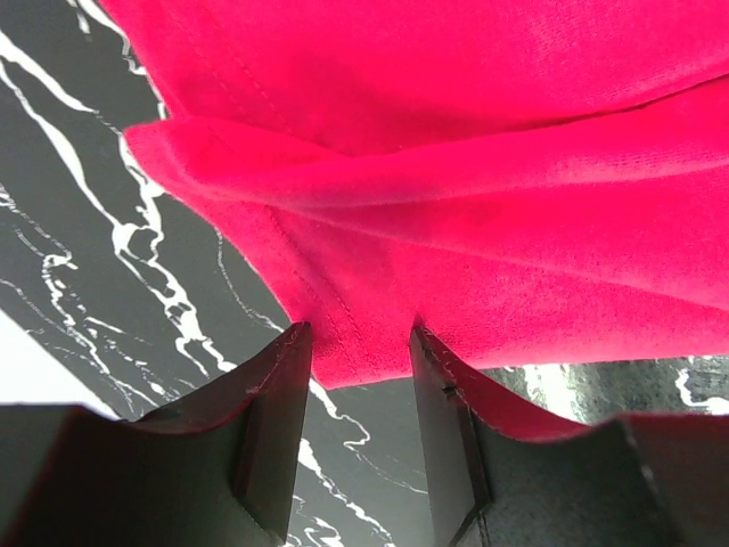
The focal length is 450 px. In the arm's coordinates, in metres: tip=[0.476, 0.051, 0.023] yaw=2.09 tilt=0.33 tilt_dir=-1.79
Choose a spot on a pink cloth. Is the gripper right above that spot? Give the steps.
Pink cloth: at (497, 171)
Going straight down, the gripper lands at: (360, 335)
Gap right in the image ≈ 0.032 m
Gap up in the image ≈ 0.066 m
Image right, in the arm's axes = (cos(yaw), sin(yaw)) = (cos(2.09), sin(2.09)) = (-0.496, 0.868)
Image up, in the arm's axes = (-sin(yaw), cos(yaw)) = (-0.868, -0.496)
Move = gap right × image right + gap up × image up = 0.032 × (-0.496, 0.868) + 0.066 × (-0.868, -0.496) = (-0.073, -0.005) m
Target = tip + move = (0.476, 0.051) + (-0.073, -0.005) = (0.403, 0.046) m
Length of the move = √((-0.073)² + (-0.005)²) = 0.073 m
Lined up (within 0.02 m)? 0.073 ≥ 0.02, so no
